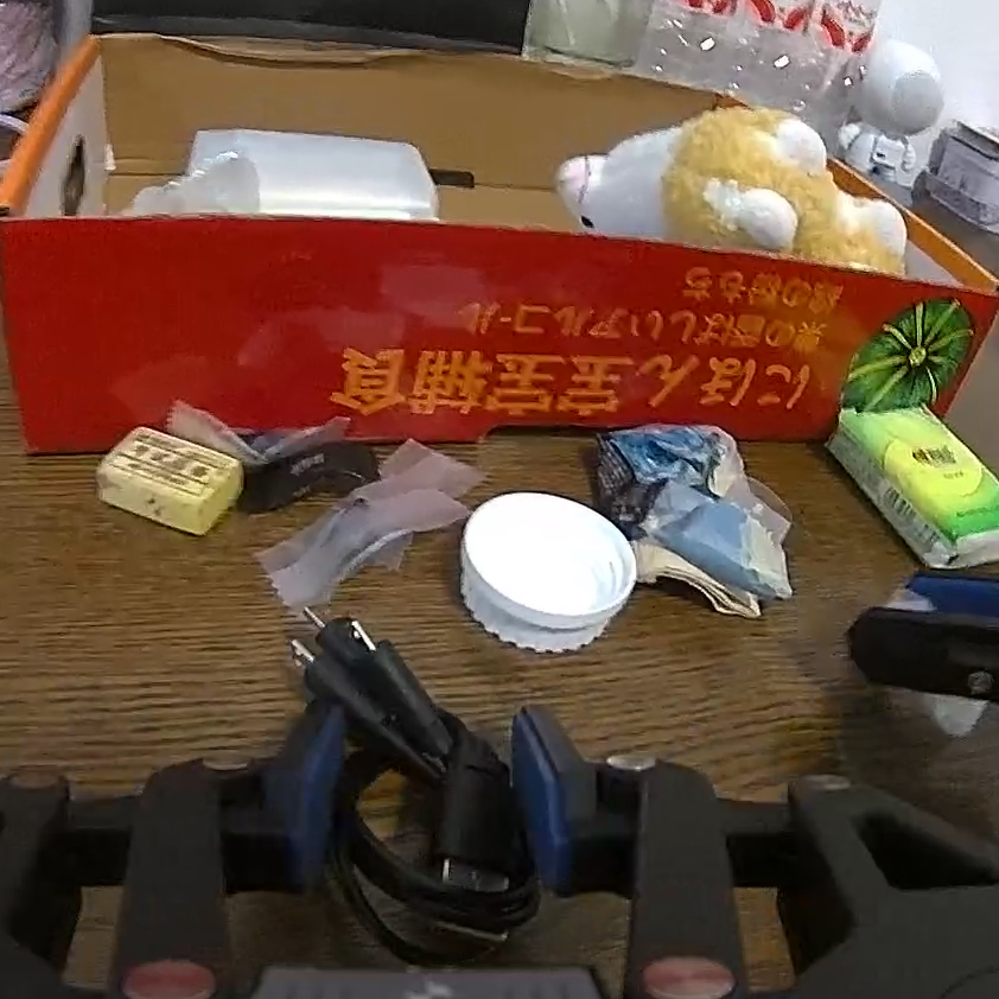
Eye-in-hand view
Q1. Could you estimate how far the yellow block is from the camera?
A1. 21.2cm, roughly.

Q2. Find the true width of the white lid.
A2. I'd estimate 4.3cm.

Q3. From the camera's point of view, is the white figurine or the white packet farther away?
A3. Probably the white figurine.

Q4. which of the red cardboard box and the plush toy does the camera see from farther away
A4. The plush toy lies farther out.

Q5. I'd like to know the distance between the white packet near (307,173) and the red cardboard box near (437,328).
A5. Best guess: 9.9cm.

